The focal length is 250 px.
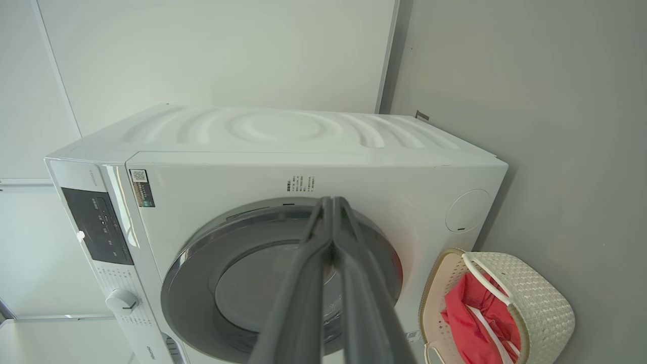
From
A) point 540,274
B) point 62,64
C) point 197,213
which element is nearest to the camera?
point 197,213

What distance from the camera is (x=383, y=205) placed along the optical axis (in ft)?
1.43

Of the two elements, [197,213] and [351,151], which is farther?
[351,151]

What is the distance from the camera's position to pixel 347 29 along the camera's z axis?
0.81 meters

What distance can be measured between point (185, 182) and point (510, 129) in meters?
0.61

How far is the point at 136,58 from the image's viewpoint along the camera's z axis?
30.86 inches

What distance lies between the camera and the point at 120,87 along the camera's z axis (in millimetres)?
818

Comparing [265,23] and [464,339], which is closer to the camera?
[464,339]

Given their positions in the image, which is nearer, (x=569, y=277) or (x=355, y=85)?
(x=569, y=277)

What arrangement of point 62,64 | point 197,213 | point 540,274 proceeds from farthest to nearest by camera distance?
1. point 62,64
2. point 540,274
3. point 197,213

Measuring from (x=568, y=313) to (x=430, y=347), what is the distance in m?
0.28

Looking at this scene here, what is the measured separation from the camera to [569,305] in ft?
1.23

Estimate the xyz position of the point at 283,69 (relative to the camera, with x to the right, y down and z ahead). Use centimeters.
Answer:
(-14.1, -46.5, 85.7)

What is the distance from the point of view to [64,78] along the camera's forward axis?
2.556 ft

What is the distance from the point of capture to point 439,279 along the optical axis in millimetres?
509

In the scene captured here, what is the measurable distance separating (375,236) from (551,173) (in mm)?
338

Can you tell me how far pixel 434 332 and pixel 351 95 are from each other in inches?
31.44

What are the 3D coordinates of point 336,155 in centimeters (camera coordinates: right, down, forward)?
(2.2, -7.8, 41.7)

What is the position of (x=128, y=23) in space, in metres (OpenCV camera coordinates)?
(-0.610, -0.560, 0.735)

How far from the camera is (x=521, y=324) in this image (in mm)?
323

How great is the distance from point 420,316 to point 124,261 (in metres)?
0.60

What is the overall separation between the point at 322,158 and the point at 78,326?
1604 millimetres

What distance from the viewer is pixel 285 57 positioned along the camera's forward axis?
0.84 meters
